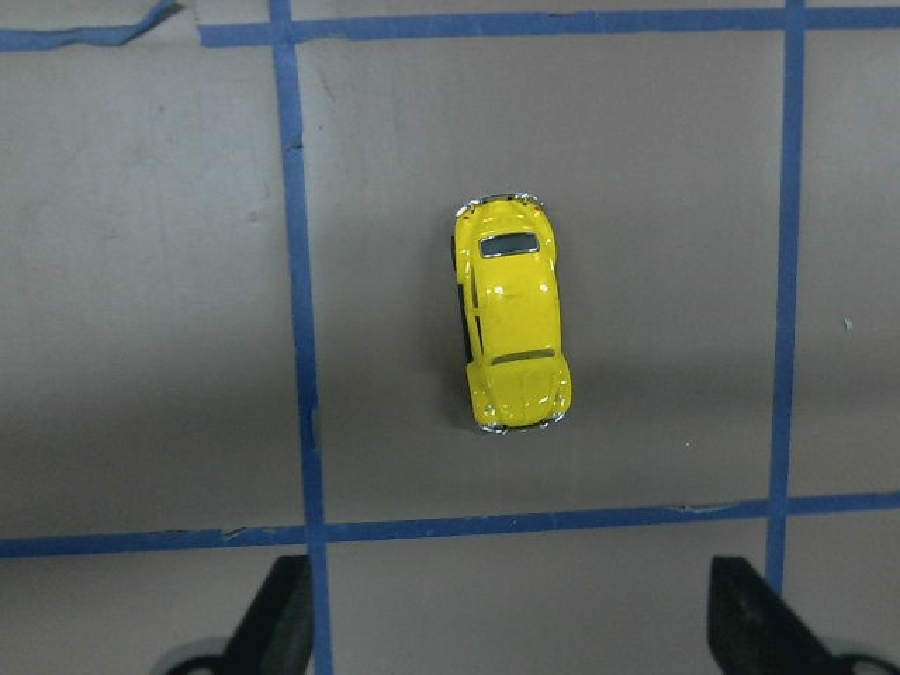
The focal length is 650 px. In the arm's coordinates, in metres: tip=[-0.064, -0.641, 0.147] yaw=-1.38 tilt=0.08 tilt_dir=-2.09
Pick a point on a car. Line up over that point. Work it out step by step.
Car: pixel (504, 242)
Where the gripper would land: (459, 410)
Offset right in the picture ≈ 0.018 m
Offset up in the picture ≈ 0.079 m
Picture right, in the arm's axes = (cos(yaw), sin(yaw)) = (cos(-1.38), sin(-1.38)) = (0.190, -0.982)
Picture up, in the arm's axes = (-sin(yaw), cos(yaw)) = (0.982, 0.190)
Move = offset right · picture right + offset up · picture up = 0.018 · (0.190, -0.982) + 0.079 · (0.982, 0.190) = (0.081, -0.003) m
Target = tip + move = (-0.064, -0.641) + (0.081, -0.003) = (0.017, -0.644) m
Length of the move = √(0.081² + (-0.003)²) = 0.081 m
Lined up already (within 0.02 m)? 0.081 ≥ 0.02, so no
